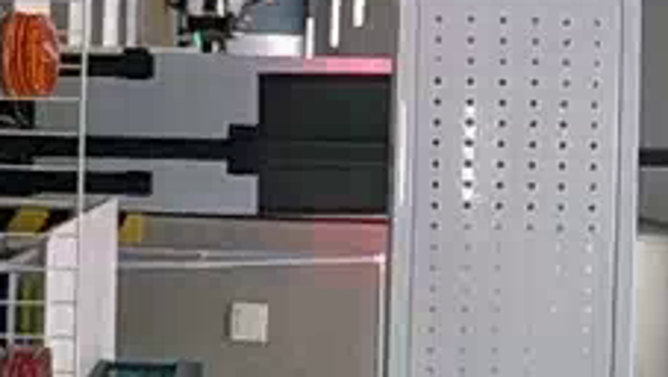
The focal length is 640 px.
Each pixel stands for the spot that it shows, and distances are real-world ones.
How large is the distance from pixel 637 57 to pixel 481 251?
0.196m

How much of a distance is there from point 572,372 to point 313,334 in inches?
67.38

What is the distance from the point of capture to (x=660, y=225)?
247.0cm

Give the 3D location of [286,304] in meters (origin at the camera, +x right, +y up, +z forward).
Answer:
(-0.168, -0.385, 2.187)

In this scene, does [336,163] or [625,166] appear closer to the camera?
[625,166]

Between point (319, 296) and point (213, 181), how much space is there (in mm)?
522

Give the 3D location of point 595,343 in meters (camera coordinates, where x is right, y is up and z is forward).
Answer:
(0.201, -0.119, 0.553)

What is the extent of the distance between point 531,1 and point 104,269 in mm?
1279

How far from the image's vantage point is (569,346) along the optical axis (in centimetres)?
54.8

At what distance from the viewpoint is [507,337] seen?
0.538 meters

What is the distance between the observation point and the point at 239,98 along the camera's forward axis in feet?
6.924

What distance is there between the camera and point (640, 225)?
2474 mm

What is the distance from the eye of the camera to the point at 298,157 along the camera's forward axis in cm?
143.0

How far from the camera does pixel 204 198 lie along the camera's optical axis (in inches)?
83.30

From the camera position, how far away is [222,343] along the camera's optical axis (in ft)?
7.144

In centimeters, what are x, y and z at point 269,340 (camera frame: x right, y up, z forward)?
(-22.8, -50.5, 219.3)

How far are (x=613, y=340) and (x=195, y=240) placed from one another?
1.737 meters

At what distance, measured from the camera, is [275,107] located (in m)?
1.462

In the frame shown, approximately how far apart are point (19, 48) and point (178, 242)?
1951mm

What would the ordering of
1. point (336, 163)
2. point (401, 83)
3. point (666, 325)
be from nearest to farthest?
point (401, 83) < point (336, 163) < point (666, 325)

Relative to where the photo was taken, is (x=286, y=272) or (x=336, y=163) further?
(x=286, y=272)

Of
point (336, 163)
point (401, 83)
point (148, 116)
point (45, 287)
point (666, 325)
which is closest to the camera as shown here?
point (401, 83)
